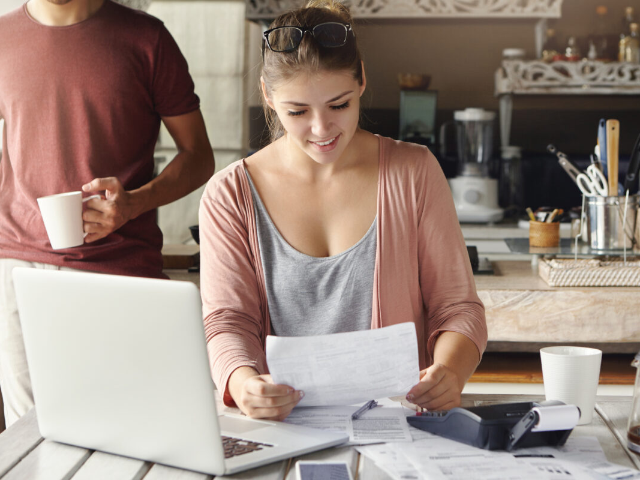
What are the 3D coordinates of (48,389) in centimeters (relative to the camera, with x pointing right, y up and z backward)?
(-36, -20, -101)

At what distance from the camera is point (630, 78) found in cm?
295

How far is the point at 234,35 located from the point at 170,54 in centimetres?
184

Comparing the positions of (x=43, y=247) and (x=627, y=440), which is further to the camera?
(x=43, y=247)

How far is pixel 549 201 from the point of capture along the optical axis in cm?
342

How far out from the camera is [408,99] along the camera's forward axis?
3.16 meters

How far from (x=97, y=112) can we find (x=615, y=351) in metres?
1.54

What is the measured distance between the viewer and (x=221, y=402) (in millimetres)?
1212

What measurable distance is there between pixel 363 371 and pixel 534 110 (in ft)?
9.20

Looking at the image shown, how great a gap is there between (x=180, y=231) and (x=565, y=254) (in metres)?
2.12

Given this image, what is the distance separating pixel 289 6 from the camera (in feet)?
9.94

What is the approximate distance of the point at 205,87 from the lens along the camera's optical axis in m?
3.56

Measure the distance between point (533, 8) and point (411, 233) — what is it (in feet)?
6.31

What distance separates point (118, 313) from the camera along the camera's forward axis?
88cm

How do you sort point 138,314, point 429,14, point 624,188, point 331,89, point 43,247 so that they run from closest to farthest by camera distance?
point 138,314 < point 331,89 < point 43,247 < point 624,188 < point 429,14

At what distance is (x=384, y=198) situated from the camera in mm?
1361

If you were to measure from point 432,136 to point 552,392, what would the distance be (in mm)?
2143

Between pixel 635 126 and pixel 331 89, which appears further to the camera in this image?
pixel 635 126

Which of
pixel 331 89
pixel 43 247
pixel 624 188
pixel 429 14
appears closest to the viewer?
pixel 331 89

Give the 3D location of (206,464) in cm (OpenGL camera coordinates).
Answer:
(-14, -27, -90)

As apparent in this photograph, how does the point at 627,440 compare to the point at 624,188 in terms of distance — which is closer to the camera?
the point at 627,440

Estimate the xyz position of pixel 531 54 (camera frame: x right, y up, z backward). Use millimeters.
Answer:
(984, 862, -3462)

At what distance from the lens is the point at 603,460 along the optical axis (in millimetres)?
943
